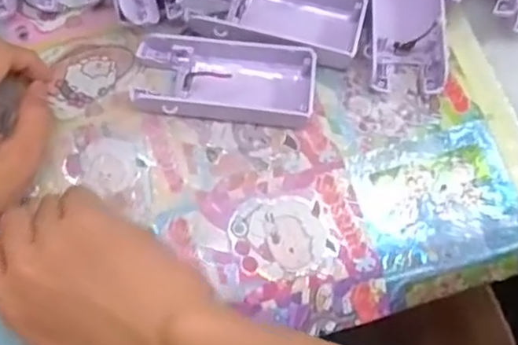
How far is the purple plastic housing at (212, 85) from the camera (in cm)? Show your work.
Edges: (136, 57), (315, 75)
Real size: about 11.1 cm
Apparent size = sqrt((315 - 136)^2 + (75 - 57)^2) = 180 px
Focal length: about 610 px
Distance from the camera = focal length * real size / apparent size = 610 * 11.1 / 180 = 37.6 cm
